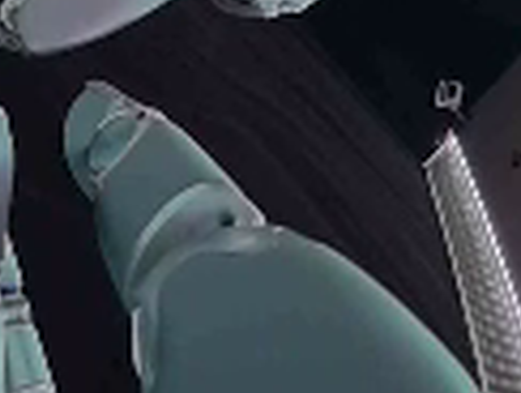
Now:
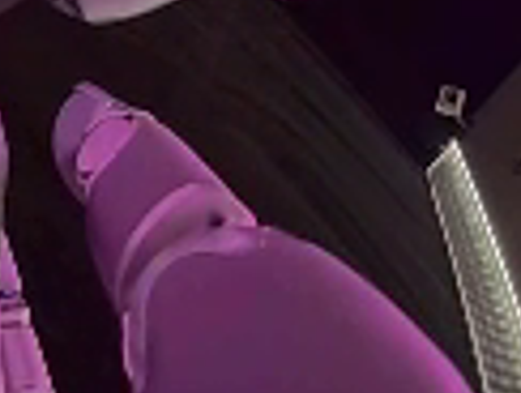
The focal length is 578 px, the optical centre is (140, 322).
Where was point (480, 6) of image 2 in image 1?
[479, 1]
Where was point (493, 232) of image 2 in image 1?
[493, 230]
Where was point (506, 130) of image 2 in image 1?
[504, 123]
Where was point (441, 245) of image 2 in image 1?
[441, 241]
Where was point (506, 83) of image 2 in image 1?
[503, 76]
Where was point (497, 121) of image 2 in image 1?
[495, 115]
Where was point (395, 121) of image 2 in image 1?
[393, 115]
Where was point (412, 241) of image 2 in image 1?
[411, 236]
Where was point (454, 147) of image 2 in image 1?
[453, 141]
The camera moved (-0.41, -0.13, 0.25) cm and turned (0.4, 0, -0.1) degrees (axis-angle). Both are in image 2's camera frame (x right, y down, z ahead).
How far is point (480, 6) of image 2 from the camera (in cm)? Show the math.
In image 1: (479, 1)
Lens distortion: too large to triangulate
Depth by eye ≈ 233.6 cm
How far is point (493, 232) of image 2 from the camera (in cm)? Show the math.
In image 1: (493, 230)
Lens distortion: too large to triangulate
Depth by eye ≈ 214.4 cm
